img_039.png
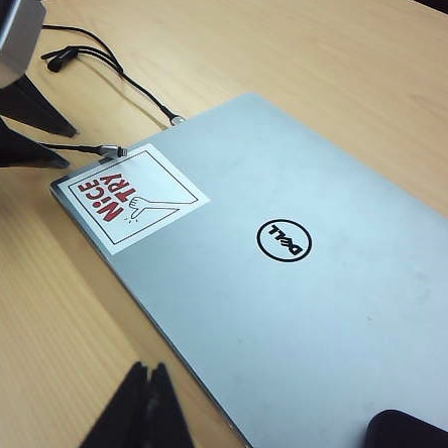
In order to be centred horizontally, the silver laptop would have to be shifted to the left.
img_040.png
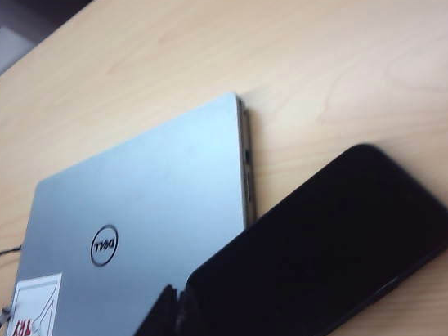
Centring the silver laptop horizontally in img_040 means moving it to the right.
